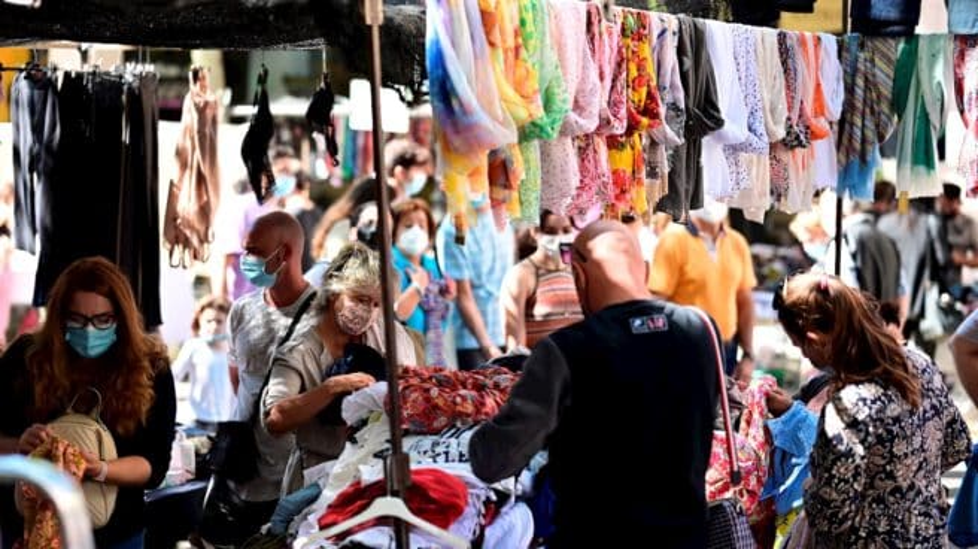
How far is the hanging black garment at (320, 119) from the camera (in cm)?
1215.0
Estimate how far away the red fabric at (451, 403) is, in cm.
1004.2
